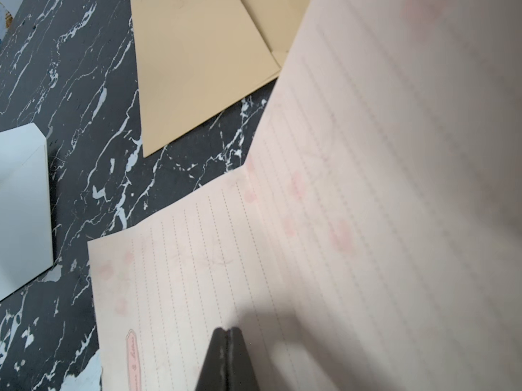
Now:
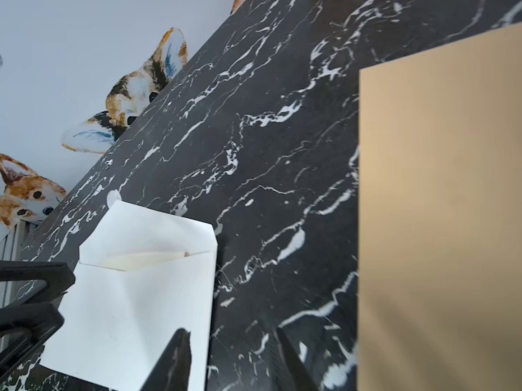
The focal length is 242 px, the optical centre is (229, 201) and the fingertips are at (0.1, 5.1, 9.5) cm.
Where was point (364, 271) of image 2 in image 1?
[142, 81]
